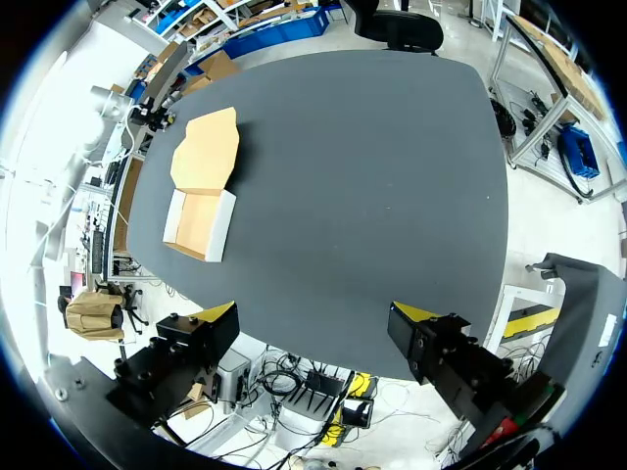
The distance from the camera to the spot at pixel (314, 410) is 75.3 cm.
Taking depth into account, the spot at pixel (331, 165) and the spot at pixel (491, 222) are 28.7 cm apart.
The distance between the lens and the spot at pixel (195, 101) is 55.7 cm.
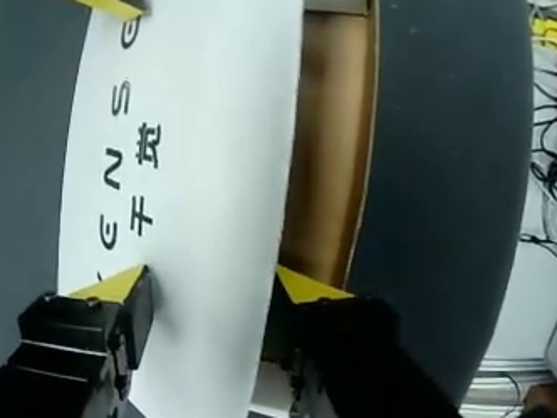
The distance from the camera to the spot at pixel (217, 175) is 10.0 cm.
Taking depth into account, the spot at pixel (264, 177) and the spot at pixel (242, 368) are 5.8 cm apart.
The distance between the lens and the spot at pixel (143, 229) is 12.0 cm.
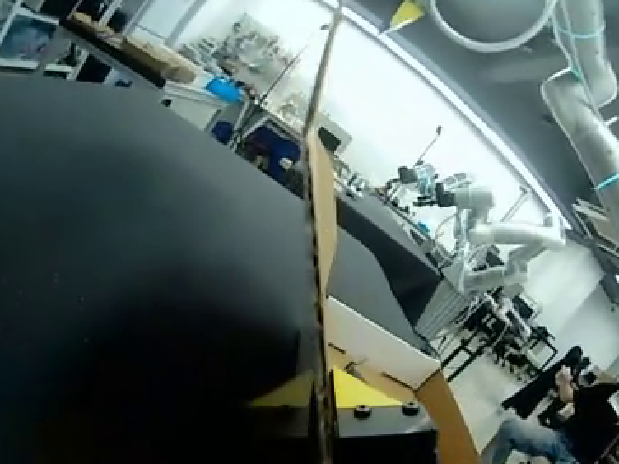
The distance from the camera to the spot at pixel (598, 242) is 385.3 cm.
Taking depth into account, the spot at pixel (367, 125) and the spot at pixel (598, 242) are 391.1 cm apart.
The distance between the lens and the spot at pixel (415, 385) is 33.7 cm.
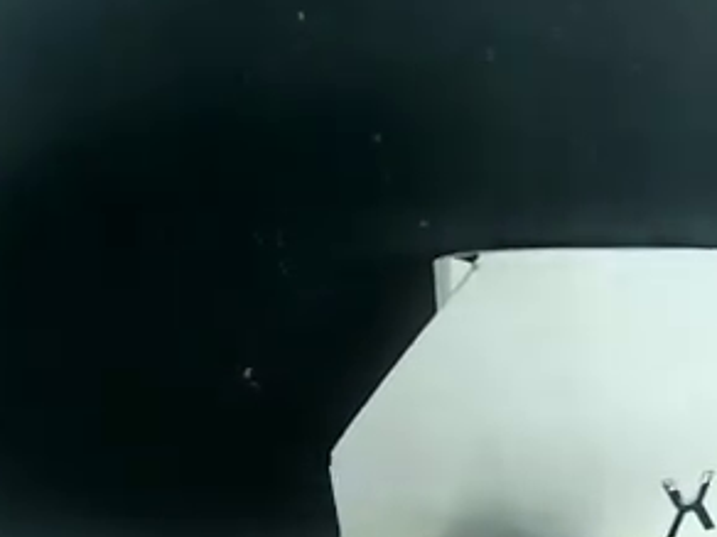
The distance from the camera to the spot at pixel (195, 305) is 14.4 cm.
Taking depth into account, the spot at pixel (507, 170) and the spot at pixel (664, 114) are 5.7 cm apart.
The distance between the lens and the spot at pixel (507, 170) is 14.1 cm.
